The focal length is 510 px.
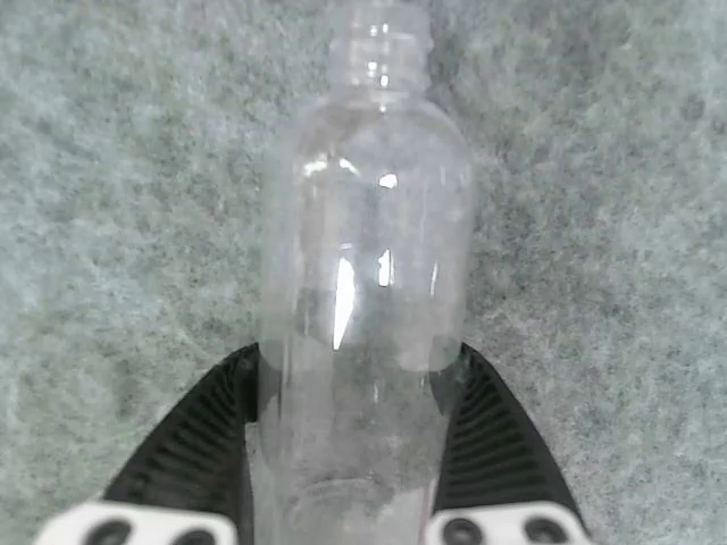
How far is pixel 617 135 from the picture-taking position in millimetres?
126

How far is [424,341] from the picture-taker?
11.8 centimetres

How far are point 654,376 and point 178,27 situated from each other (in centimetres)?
14.7

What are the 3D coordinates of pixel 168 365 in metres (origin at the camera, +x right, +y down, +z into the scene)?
(-0.049, 0.022, 0.122)

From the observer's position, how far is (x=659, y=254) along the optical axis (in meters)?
0.134

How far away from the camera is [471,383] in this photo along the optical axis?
0.368 feet

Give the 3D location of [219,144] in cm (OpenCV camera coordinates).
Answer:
(-3.4, -2.9, 11.5)

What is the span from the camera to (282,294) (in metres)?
0.115

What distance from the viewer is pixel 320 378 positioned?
116mm

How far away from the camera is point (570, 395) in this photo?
140mm

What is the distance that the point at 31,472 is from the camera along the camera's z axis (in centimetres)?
12.2

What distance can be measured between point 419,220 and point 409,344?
0.093 feet

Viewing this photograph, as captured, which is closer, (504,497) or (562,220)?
(504,497)

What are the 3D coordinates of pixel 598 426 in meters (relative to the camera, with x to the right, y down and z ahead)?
(0.062, 0.043, 0.143)

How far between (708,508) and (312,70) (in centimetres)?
16.8

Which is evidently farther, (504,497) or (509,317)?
(509,317)

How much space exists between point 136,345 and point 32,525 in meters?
0.053

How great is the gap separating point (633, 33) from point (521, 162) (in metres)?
0.039

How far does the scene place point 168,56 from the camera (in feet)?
0.360
